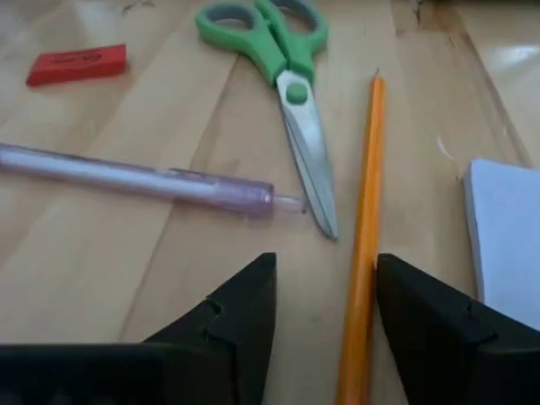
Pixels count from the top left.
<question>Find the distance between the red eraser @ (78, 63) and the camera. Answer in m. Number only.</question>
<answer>0.191</answer>
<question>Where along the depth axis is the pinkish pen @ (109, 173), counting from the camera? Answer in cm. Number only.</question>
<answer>13.7</answer>
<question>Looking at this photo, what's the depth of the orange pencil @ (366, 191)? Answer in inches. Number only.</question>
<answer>5.3</answer>
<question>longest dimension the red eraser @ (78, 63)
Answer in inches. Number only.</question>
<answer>1.9</answer>
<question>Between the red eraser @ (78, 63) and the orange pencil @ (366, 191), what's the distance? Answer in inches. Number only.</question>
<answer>6.6</answer>
